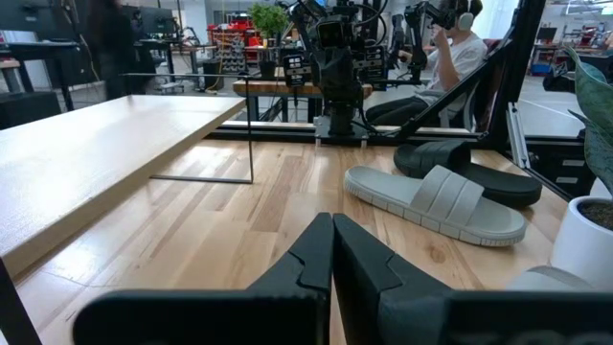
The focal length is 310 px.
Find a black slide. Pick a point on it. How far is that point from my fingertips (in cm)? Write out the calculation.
Where the fingertips would meet: pixel (337, 230), depth ≈ 11.0 cm
Black slide: pixel (513, 190), depth ≈ 47.7 cm
Forward = object depth - fingertip depth = 47.7 - 11.0 = 36.7 cm
Right of the fingertips ≈ 30.8 cm
Down from the fingertips ≈ 0.3 cm
Straight-line distance = sqrt(forward^2 + right^2 + down^2) = sqrt(36.7^2 + 30.8^2 + 0.3^2) = 47.9 cm
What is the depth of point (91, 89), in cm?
410.6
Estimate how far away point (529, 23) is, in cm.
61.9
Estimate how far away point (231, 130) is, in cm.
79.9
